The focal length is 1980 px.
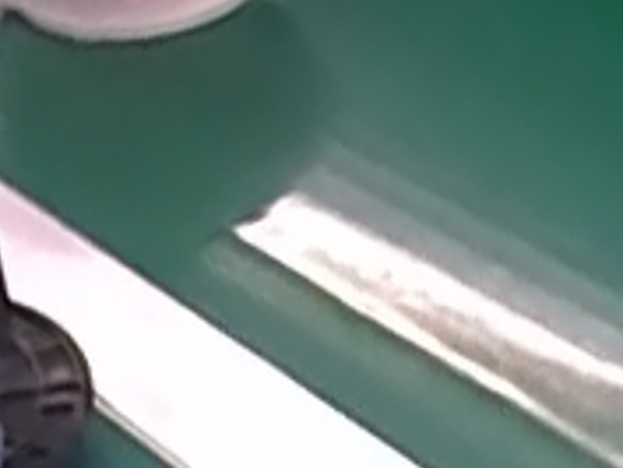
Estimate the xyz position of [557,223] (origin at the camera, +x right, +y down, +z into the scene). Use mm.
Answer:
(150, -6, 1229)

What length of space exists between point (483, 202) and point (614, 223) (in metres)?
0.083

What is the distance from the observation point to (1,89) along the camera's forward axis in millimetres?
693

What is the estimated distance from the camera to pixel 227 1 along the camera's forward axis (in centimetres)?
66.9

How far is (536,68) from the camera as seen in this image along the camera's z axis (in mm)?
1153

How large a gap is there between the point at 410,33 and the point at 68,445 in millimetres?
687

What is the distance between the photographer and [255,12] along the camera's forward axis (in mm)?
673

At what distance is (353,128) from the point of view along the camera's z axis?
116.5cm

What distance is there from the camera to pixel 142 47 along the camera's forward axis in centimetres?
67.0

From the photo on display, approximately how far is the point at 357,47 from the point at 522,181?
0.146m

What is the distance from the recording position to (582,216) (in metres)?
1.228

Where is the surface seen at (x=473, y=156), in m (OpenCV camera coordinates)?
(0.095, -0.046, 1.189)

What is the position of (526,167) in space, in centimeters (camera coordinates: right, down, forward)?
(12.7, -4.0, 119.8)

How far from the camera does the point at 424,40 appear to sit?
112.4 centimetres

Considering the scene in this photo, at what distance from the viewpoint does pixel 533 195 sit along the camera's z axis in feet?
3.993

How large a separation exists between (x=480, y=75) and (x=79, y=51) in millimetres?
518
